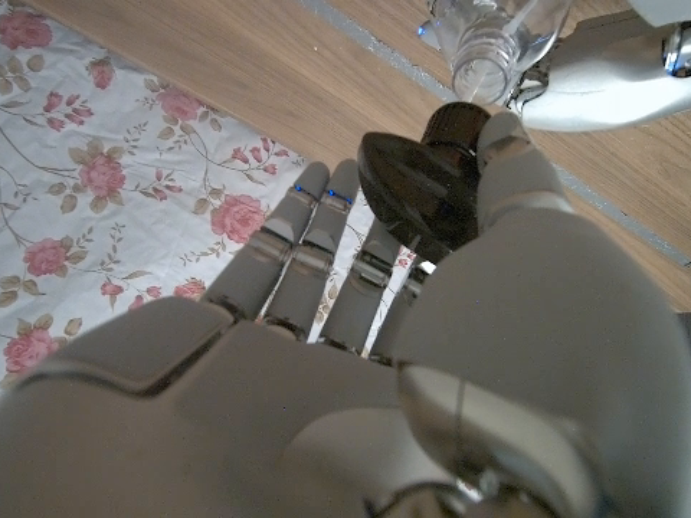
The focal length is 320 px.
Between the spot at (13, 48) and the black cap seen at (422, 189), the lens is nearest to the black cap seen at (422, 189).
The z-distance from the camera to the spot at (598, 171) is 40.7 cm.
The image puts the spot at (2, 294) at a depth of 43.5 cm.
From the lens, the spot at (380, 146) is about 11.5 cm away.
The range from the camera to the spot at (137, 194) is 50.7 cm.
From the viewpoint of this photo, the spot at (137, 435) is 4.9 cm away.
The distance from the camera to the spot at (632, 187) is 41.1 cm.
